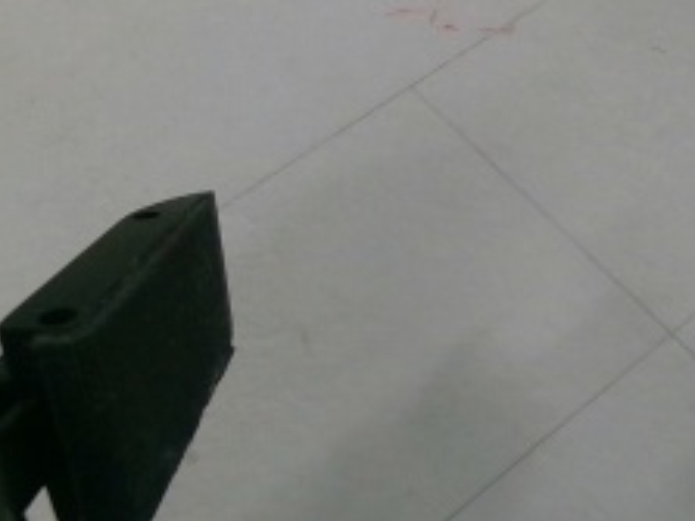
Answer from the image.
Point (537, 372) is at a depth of one hundred thirty-seven millimetres.
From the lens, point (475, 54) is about one hundred eighty-three millimetres away.
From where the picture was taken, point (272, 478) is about one hundred thirty-seven millimetres away.
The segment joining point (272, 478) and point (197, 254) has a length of sixty millimetres.
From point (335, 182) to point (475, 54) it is fifty-three millimetres.
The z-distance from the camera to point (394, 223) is one hundred sixty-two millimetres.
